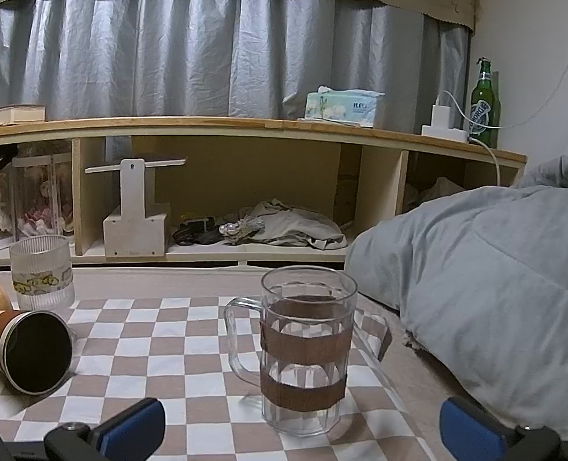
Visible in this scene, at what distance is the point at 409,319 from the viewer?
63.3cm

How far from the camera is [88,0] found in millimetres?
976

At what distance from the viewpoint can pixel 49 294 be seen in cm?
40.4

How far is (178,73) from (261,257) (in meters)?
0.56

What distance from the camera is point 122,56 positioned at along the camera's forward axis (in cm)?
104.8

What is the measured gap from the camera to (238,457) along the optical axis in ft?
0.99

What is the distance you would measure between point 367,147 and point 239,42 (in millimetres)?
449

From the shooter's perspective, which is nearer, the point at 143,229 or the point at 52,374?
the point at 52,374

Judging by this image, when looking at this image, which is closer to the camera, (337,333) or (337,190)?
(337,333)

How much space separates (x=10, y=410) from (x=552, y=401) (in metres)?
0.55

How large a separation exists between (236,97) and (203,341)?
2.633ft

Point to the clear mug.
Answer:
(305,348)

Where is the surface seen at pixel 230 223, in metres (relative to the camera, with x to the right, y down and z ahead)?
(-0.117, -0.016, 0.950)

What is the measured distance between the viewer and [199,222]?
0.96m

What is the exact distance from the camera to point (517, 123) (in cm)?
99.7

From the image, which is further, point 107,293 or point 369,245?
point 369,245

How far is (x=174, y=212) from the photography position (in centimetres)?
109.0

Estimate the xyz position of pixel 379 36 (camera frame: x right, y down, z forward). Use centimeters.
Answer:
(26.4, -56.8, 112.9)
